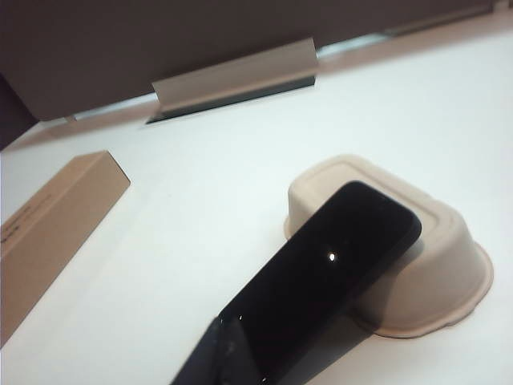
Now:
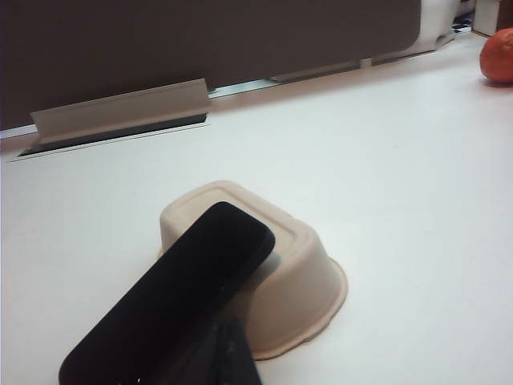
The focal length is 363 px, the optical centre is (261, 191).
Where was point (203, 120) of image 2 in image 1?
[313, 83]
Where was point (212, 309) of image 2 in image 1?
[358, 290]
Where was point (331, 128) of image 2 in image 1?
[461, 88]
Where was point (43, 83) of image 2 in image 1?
[162, 53]
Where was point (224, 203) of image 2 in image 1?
[359, 183]
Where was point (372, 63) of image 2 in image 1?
[509, 6]
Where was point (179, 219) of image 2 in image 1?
[309, 194]
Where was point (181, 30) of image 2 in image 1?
out of view
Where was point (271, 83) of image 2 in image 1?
[384, 36]
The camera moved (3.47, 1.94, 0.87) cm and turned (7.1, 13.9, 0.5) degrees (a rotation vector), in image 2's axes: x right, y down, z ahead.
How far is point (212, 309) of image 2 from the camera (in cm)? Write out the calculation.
Same point in image 1: (358, 290)
Lens distortion: small
With the camera's turn undone = (358, 290) rotated by (-7.1, -13.9, -0.5) degrees = (271, 336)
Disparity in x = 271 − 212 = 59 px
Pixels from centre = 271 − 261 = 10 px
Depth = (focal length × move right − pixels from centre × move ahead) ÷ disparity = (363 × 3.47 − 10 × 0.87) ÷ 59 = (1259.61 − 8.7) ÷ 59 = 1250.91 ÷ 59 = 21.2 cm
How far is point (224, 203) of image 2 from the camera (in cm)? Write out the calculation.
Same point in image 1: (359, 183)
Lens distortion: small
With the camera's turn undone = (359, 183) rotated by (-7.1, -13.9, -0.5) degrees = (269, 227)
Disparity in x = 269 − 224 = 45 px
Pixels from centre = 269 − 261 = 8 px
Depth = (focal length × move right − pixels from centre × move ahead) ÷ disparity = (363 × 3.47 − 8 × 0.87) ÷ 45 = (1259.61 − 6.96) ÷ 45 = 1252.65 ÷ 45 = 27.8 cm
